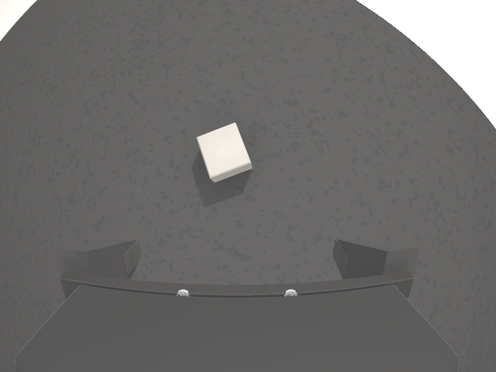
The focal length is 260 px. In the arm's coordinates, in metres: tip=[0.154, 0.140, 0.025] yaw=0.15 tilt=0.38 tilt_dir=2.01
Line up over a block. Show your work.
Block: pixel (224, 153)
Going straight down, the gripper lands at: (248, 242)
Error right in the picture: about -0.017 m
Error up in the picture: about 0.073 m
Picture right, in the arm's axes = (cos(yaw), sin(yaw)) = (cos(0.15), sin(0.15)) = (0.989, 0.149)
Picture up, in the arm's axes = (-sin(yaw), cos(yaw)) = (-0.149, 0.989)
Move = error right * picture right + error up * picture up = -0.017 * (0.989, 0.149) + 0.073 * (-0.149, 0.989) = (-0.028, 0.070) m
Goal = tip + move = (0.154, 0.140) + (-0.028, 0.070) = (0.126, 0.210) m
Length of the move = sqrt((-0.028)^2 + 0.070^2) = 0.075 m
Already lined up (within 0.02 m)? 0.075 >= 0.02, so no
